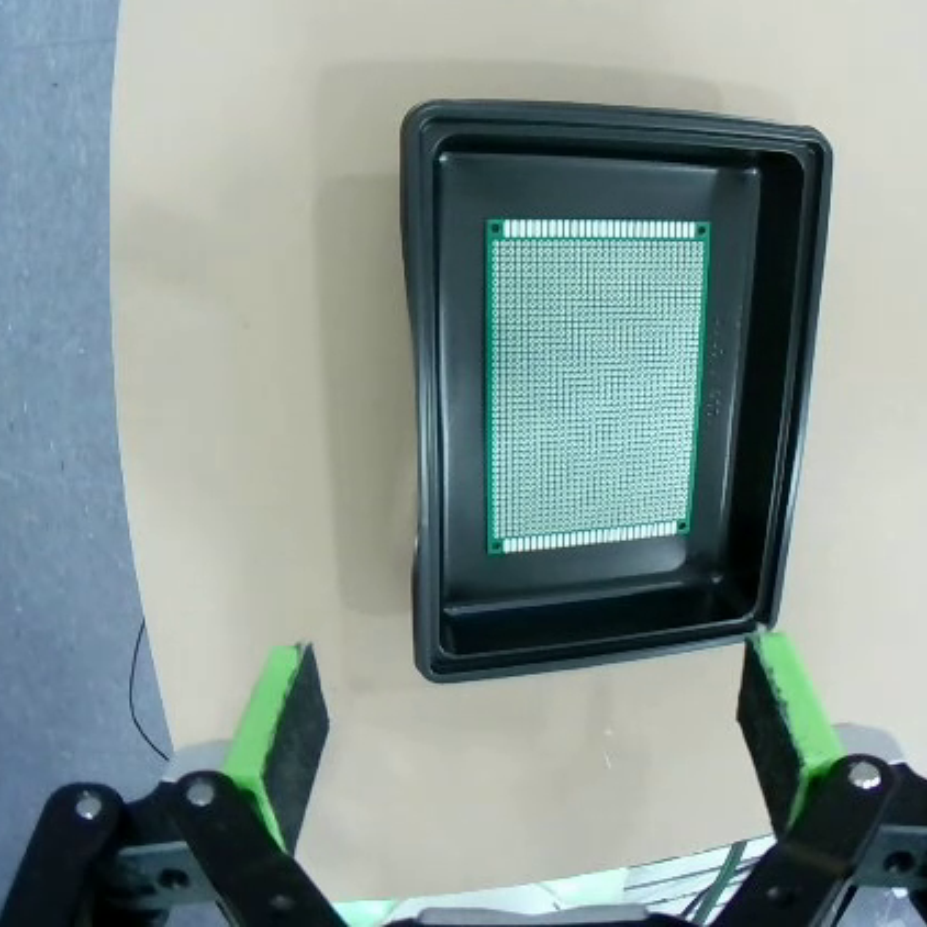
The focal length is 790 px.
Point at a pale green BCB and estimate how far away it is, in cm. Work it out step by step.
Pixel: (596, 385)
Edges: (598, 220), (598, 543)
Size in the image = 543 - 220 = 323 px
Physical size: about 11.7 cm
Distance = focal length * physical size / size in the image = 790 * 11.7 / 323 = 28.6 cm
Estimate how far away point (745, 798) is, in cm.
36.4
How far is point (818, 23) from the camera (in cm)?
25.8
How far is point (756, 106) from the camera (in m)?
0.262
